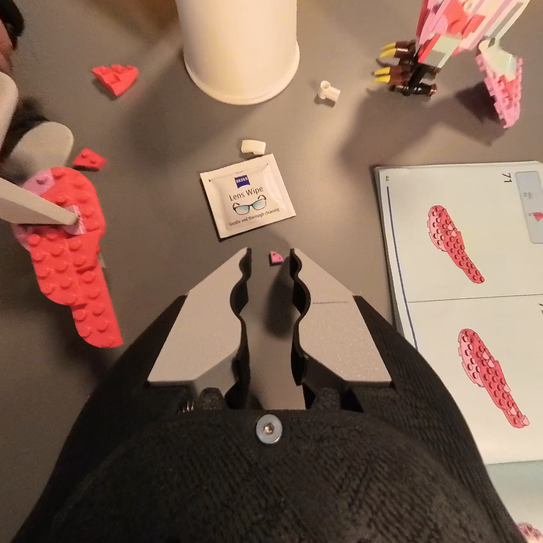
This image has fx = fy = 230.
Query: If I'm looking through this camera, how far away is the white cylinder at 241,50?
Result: About 14.3 cm
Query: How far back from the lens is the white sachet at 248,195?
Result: About 16.1 cm
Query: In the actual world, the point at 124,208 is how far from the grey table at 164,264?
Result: About 5.0 cm
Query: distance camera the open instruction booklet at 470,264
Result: About 15.6 cm
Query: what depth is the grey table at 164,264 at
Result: About 15.4 cm
